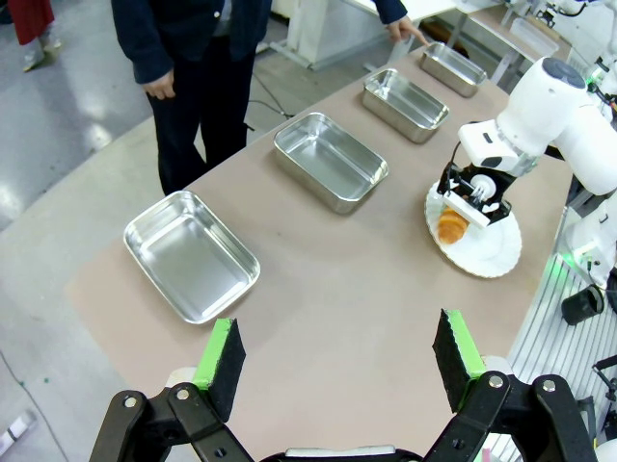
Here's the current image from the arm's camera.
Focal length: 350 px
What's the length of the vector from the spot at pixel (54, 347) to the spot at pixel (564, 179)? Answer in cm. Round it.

189

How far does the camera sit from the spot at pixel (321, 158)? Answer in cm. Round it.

62

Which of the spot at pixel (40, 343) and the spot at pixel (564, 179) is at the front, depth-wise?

spot at pixel (564, 179)

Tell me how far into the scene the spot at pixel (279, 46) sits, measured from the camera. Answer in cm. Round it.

213

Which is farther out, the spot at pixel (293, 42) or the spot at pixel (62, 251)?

spot at pixel (293, 42)

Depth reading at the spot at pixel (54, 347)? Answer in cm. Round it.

112

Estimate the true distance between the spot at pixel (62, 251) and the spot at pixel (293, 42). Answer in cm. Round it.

183

